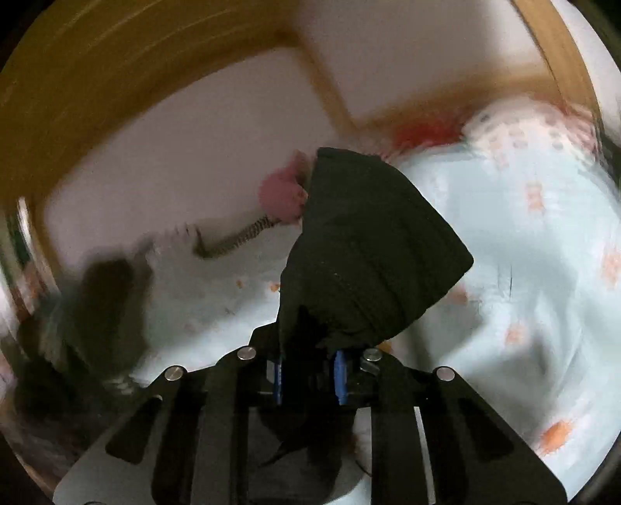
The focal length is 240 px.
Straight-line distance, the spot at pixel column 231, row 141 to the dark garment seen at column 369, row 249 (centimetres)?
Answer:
Roughly 117.4 centimetres in a straight line.
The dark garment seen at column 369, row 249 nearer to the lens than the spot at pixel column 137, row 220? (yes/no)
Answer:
yes
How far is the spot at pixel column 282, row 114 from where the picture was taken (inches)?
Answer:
43.5 inches.
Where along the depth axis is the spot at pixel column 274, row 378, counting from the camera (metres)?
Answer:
Roughly 0.073 metres from the viewpoint.
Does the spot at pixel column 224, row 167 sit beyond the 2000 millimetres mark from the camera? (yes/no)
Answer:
no
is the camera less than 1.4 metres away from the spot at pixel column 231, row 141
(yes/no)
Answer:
yes
